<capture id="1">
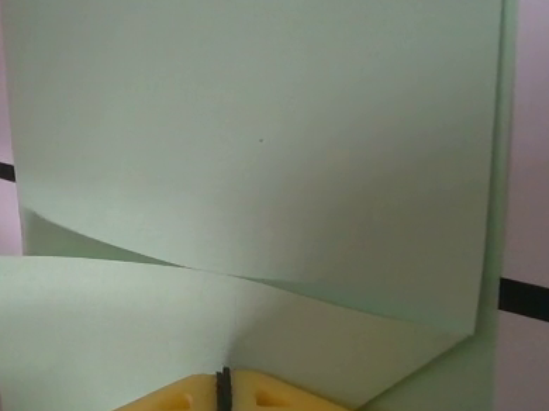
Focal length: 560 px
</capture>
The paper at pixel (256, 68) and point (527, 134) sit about 0.039 m from each other.
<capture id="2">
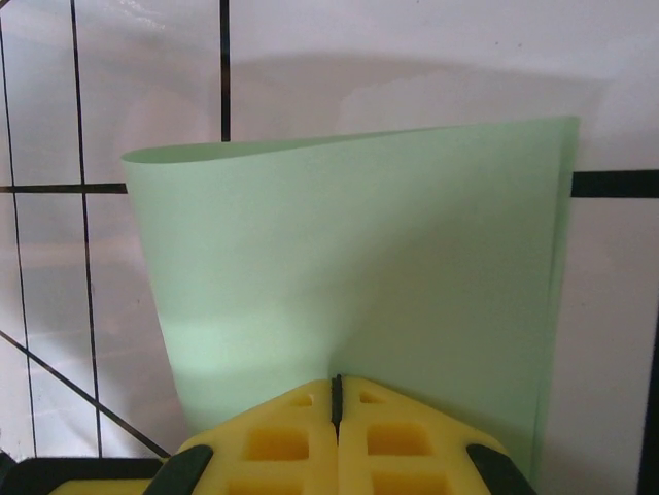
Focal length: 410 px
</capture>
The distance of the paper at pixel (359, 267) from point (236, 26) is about 0.073 m.
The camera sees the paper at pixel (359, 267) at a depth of 0.086 m.
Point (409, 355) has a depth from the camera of 0.083 m.
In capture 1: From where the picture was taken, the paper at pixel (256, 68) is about 0.085 m away.
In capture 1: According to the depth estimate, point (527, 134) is 0.067 m from the camera.
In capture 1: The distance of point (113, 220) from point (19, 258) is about 0.033 m.
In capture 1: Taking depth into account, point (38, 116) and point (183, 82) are 0.043 m apart.
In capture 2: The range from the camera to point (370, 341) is 0.087 m.
